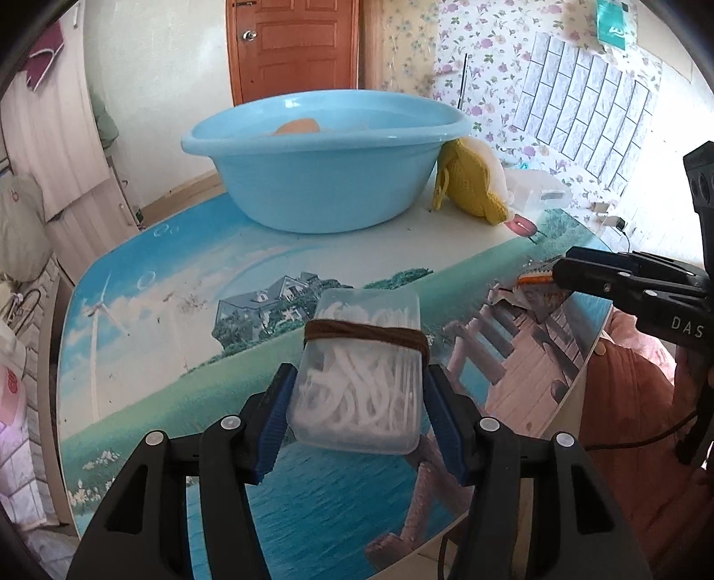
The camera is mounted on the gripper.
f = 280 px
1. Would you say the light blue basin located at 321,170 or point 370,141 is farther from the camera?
Checking the light blue basin located at 321,170 against point 370,141, the farther from the camera turns out to be the light blue basin located at 321,170.
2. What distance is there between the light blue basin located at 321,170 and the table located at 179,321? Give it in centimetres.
The real-world distance between the light blue basin located at 321,170 and the table located at 179,321 is approximately 13.5 cm.
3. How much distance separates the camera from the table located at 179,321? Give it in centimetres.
The image puts the table located at 179,321 at a depth of 15.6 cm.
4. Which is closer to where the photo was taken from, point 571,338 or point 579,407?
Comparing point 571,338 and point 579,407, the smaller distance from the camera belongs to point 579,407.
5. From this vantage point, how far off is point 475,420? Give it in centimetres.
Along the camera's viewing axis, point 475,420 is 7.5 cm out.
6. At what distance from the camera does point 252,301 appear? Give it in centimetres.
Point 252,301 sits 16.8 cm from the camera.
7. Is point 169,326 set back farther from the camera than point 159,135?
No
